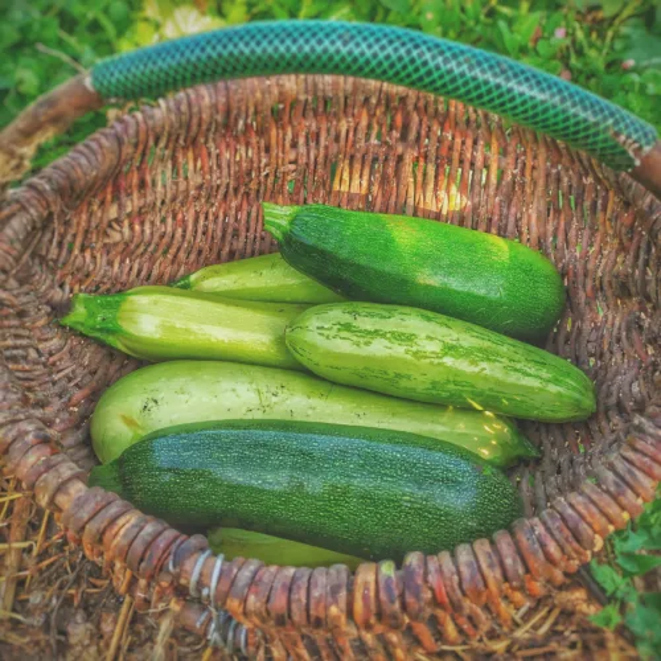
Of the zucchini stem at (94, 315) and the dark green zucchini at (316, 484), which lies nearer to the camera?
(A) the zucchini stem
(B) the dark green zucchini
(B) the dark green zucchini
So is the spot at (316, 294) further from the camera than 30 cm, would you say?
(A) No
(B) Yes
(B) Yes
For the spot at (446, 541) and the spot at (500, 299), whose distance to the camera is larger?
(A) the spot at (446, 541)
(B) the spot at (500, 299)
(B) the spot at (500, 299)
Please report the distance between the lens and the zucchini at (282, 401).
(A) 17 cm
(B) 60 cm
(C) 26 cm
(D) 39 cm
(B) 60 cm
How far back from the lens is the spot at (373, 352)?
(A) 58 cm
(B) 29 cm
(C) 116 cm
(A) 58 cm
